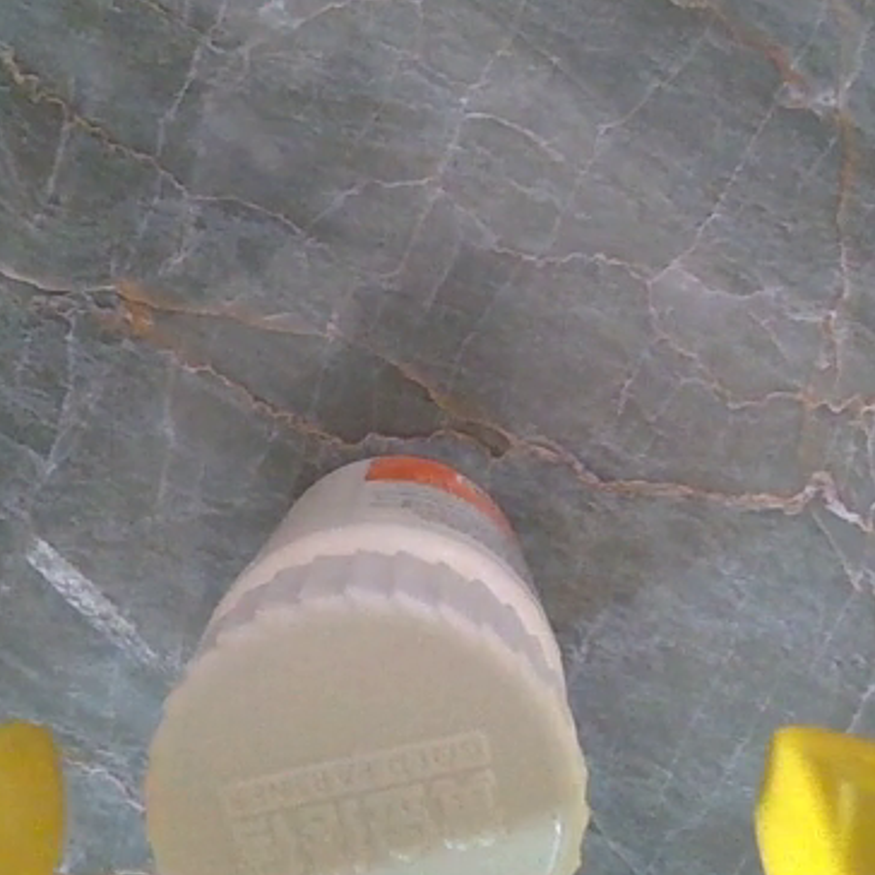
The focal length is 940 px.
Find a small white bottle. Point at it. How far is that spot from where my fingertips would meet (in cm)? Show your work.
Where the fingertips would meet: pixel (412, 771), depth ~ 9.3 cm
Small white bottle: pixel (364, 792), depth ~ 8.4 cm
Forward = object depth - fingertip depth = 8.4 - 9.3 = -0.9 cm
Right of the fingertips ~ -0.4 cm
Down from the fingertips ~ -0.2 cm
Distance = sqrt(forward**2 + right**2 + down**2) = sqrt((-0.9)**2 + (-0.4)**2 + (-0.2)**2) = 1.0 cm
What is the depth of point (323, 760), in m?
0.08
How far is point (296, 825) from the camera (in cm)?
8.4
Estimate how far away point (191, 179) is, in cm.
16.1
